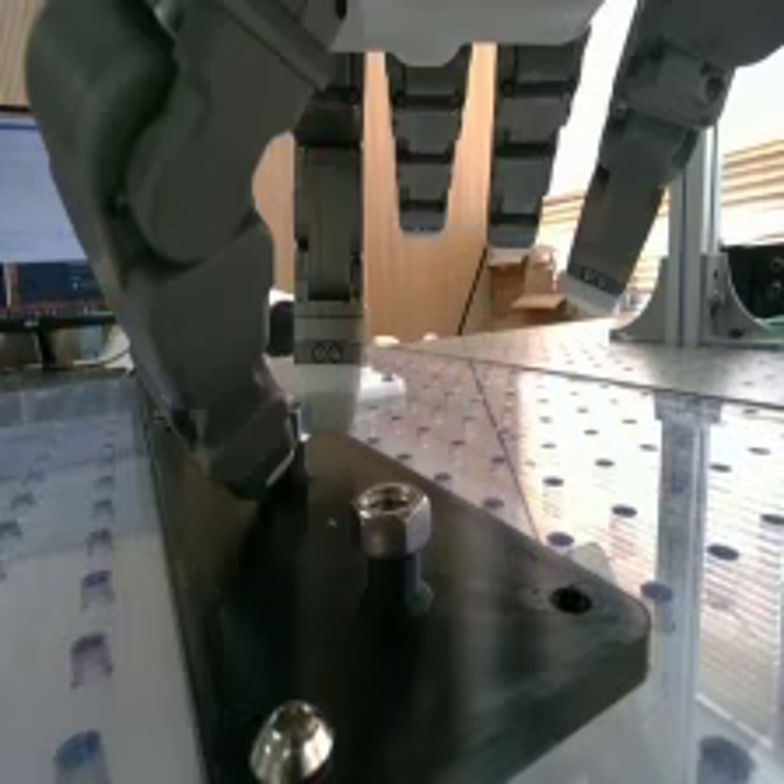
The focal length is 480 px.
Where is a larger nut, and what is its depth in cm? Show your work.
Location: (397, 519)
Edges: (392, 484), (392, 558)
Size in the image = 558 - 484 = 74 px
True size ≈ 1.2 cm
Depth = focal length · true size / size in the image = 480 · 1.2 / 74 = 7.8 cm
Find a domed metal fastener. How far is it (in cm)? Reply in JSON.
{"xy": [295, 743], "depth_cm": 5.5}
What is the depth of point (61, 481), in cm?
17.7
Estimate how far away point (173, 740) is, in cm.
6.9
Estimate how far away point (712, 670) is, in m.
0.07
